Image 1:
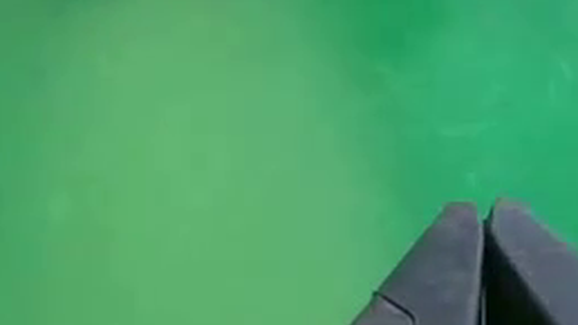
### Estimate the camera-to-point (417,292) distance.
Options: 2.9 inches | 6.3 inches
2.9 inches

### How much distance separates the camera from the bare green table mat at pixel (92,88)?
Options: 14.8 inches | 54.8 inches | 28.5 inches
14.8 inches

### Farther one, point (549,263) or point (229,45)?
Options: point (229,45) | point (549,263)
point (229,45)

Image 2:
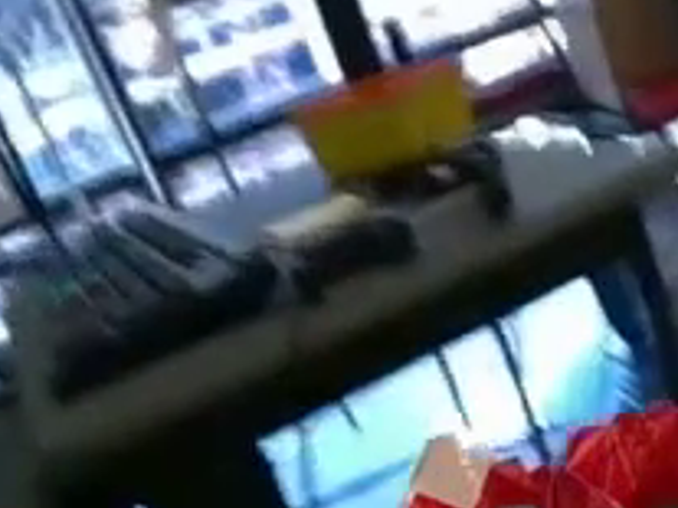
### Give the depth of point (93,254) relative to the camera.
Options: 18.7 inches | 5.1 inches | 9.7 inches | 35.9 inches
35.9 inches

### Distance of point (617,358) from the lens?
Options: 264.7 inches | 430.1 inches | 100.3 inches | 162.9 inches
100.3 inches

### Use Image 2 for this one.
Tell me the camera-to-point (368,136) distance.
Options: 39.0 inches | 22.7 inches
39.0 inches

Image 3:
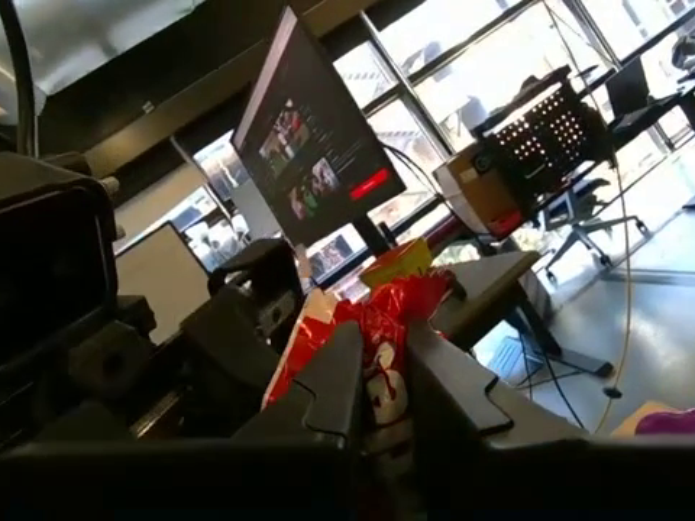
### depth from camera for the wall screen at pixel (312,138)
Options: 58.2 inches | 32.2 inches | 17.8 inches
32.2 inches

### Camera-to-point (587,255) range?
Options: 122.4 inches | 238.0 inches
122.4 inches

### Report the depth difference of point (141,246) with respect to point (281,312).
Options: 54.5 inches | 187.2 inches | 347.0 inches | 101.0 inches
101.0 inches

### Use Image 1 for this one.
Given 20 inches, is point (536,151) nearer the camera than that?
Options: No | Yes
Yes

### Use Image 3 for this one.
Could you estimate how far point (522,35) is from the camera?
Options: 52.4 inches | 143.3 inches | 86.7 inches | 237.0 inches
143.3 inches

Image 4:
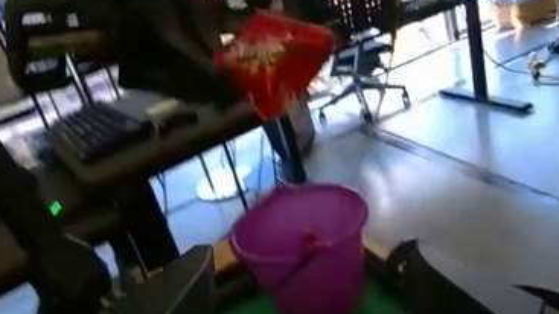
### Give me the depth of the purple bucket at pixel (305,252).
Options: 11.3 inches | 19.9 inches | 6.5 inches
19.9 inches

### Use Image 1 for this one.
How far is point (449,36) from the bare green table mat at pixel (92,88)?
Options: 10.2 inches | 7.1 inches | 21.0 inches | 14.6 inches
7.1 inches

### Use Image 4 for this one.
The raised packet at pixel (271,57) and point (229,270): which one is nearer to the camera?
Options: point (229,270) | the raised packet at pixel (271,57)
the raised packet at pixel (271,57)

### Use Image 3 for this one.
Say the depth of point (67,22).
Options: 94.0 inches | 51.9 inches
94.0 inches

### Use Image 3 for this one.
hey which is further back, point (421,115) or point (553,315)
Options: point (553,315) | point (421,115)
point (421,115)

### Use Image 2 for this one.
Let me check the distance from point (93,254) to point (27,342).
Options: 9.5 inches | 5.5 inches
5.5 inches

